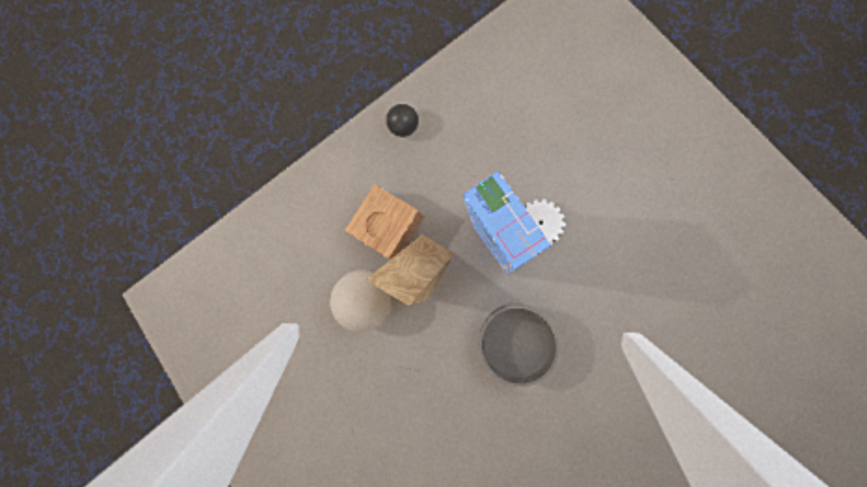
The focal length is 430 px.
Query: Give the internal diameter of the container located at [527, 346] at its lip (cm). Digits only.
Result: 8
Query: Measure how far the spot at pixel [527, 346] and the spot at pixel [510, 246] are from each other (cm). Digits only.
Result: 20
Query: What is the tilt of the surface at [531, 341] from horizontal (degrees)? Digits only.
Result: 0
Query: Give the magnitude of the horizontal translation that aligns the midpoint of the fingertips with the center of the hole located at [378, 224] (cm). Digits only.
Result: 13
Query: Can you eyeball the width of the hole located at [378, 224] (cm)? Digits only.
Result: 3
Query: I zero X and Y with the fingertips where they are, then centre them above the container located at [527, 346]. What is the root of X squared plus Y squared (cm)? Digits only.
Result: 6
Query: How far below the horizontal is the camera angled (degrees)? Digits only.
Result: 81
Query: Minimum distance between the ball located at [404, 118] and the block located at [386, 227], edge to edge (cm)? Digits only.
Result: 7
